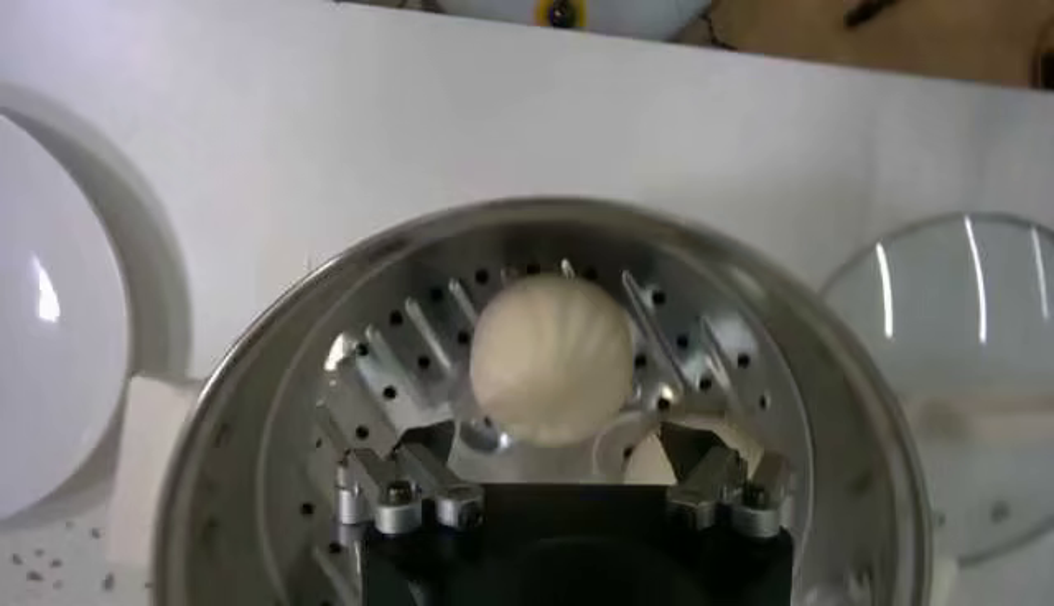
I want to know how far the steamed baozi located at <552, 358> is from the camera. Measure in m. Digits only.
0.22

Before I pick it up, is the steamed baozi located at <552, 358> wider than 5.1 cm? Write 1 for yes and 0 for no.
1

